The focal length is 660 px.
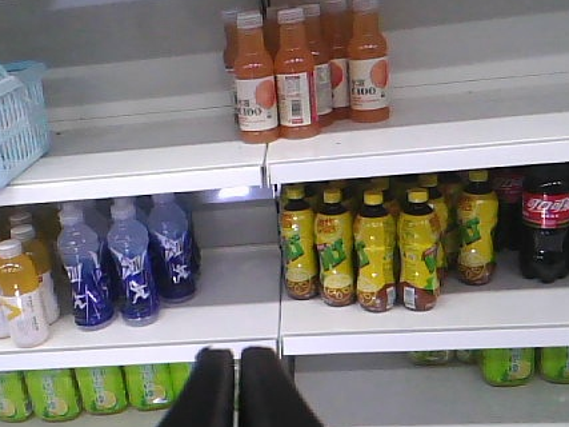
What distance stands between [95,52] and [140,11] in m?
0.120

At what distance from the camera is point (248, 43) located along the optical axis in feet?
2.921

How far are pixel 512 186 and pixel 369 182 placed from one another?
263mm

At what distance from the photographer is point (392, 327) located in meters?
1.077

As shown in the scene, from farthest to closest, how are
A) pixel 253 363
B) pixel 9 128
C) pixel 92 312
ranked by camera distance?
pixel 92 312
pixel 9 128
pixel 253 363

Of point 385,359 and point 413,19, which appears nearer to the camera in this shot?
point 413,19

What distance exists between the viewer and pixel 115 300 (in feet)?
3.899

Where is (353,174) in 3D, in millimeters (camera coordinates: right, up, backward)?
(99, 56, -970)

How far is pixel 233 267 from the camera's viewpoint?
1.177m

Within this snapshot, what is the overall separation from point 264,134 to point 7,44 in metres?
0.645

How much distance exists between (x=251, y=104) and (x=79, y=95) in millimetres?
527

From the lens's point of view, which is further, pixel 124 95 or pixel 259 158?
pixel 124 95

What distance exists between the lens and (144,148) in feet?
3.434

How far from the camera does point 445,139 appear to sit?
993 mm

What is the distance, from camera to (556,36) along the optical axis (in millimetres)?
1232

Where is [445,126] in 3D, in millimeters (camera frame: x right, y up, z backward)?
(248, 135, -1060)

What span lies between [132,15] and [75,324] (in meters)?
0.584

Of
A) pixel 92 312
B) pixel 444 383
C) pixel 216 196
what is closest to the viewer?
pixel 92 312

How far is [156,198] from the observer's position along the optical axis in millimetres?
1138

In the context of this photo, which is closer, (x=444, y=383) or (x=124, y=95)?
(x=124, y=95)

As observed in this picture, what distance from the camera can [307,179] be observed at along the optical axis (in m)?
0.978

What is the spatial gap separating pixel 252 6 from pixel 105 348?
2.189 feet

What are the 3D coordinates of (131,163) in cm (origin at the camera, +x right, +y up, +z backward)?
(-24.2, 7.9, -103.5)
